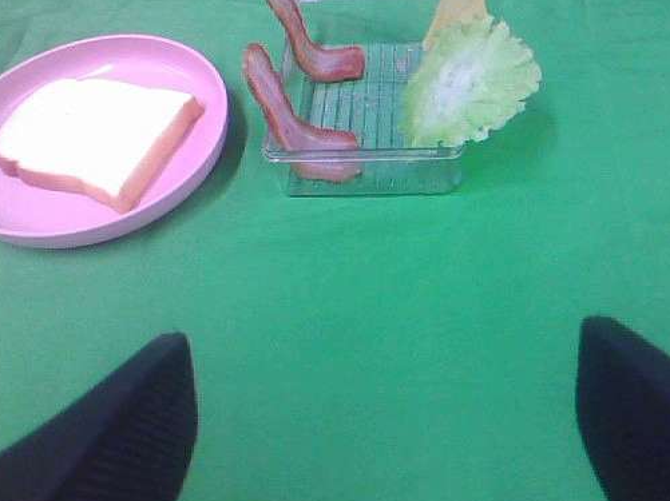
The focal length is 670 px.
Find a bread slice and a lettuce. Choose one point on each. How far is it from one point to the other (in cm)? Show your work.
Bread slice: pixel (98, 138), depth: about 47.7 cm
Lettuce: pixel (478, 74), depth: about 45.0 cm
Difference in the image plane: about 26.9 cm
Depth difference = 47.7 - 45.0 = 2.7 cm
Straight-line distance = sqrt(difference in the image plane^2 + depth difference^2) = sqrt(26.9^2 + 2.7^2) = 27.0 cm
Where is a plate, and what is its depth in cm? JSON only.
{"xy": [20, 214], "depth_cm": 46.0}
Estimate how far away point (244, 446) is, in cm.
35.5
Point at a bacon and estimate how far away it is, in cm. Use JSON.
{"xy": [326, 64], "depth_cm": 54.1}
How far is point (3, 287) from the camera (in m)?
0.435
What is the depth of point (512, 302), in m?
0.399
